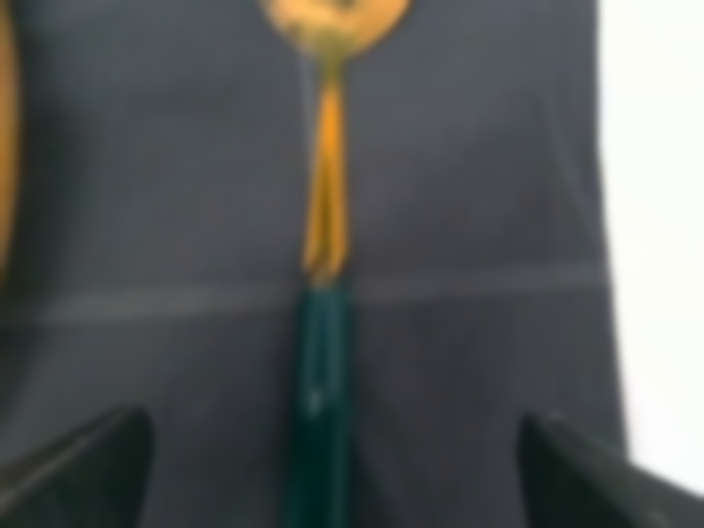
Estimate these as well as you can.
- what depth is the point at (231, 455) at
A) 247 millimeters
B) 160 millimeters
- B
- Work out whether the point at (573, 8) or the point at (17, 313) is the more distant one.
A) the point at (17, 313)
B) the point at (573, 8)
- B
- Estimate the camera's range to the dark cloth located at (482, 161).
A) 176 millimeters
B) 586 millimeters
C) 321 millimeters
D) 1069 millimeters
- A
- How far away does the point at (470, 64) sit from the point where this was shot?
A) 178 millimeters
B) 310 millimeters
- A
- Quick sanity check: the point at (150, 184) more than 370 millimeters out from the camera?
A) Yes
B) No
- B
